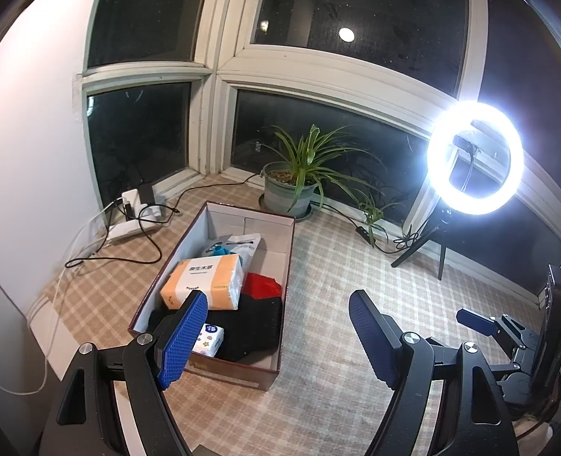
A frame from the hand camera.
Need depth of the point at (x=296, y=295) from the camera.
Roughly 42.0 centimetres.

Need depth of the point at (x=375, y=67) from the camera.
Roughly 41.4 centimetres.

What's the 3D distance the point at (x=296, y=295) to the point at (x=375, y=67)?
Roughly 56.4 centimetres.

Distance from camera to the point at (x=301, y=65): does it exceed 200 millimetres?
Yes.

